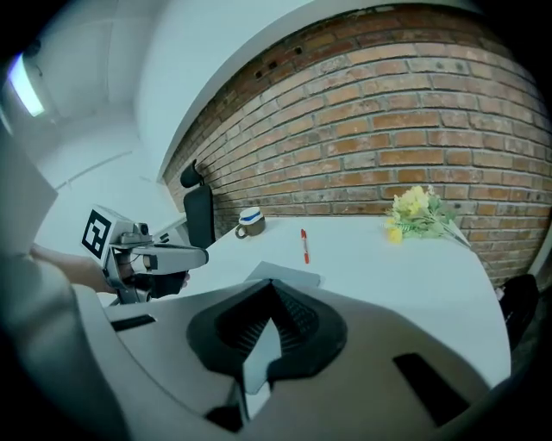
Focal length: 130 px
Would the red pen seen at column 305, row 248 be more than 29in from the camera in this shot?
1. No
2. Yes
1. No
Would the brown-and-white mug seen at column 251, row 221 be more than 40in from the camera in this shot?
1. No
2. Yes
1. No
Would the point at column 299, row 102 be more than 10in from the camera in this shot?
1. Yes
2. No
1. Yes
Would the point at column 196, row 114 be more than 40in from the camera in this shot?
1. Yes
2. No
2. No
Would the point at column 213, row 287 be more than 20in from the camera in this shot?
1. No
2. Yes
1. No
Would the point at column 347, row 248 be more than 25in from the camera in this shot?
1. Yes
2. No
2. No
